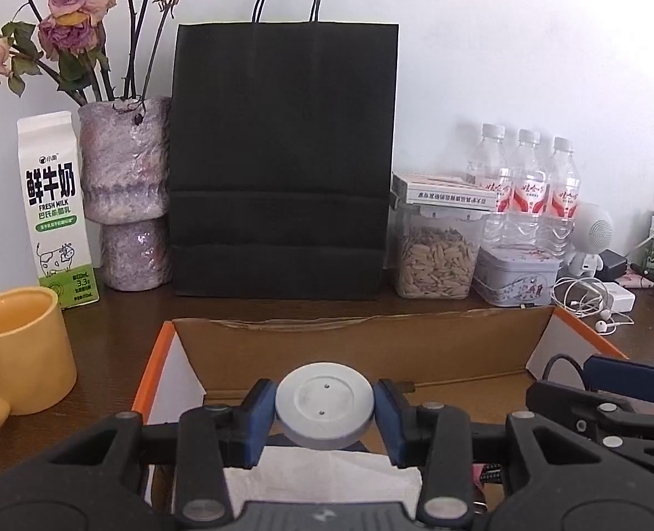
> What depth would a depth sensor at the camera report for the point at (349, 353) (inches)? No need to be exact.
12 inches.
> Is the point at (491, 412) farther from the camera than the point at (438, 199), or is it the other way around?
The point at (438, 199).
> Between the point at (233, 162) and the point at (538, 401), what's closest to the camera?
The point at (538, 401).
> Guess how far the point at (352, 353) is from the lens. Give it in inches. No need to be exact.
12 inches.
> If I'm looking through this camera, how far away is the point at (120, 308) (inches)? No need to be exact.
17 inches.
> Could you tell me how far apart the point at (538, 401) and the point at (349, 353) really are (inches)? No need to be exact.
7 inches.
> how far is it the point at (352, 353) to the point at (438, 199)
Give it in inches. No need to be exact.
8 inches.
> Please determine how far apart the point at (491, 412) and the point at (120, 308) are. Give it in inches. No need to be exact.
16 inches.
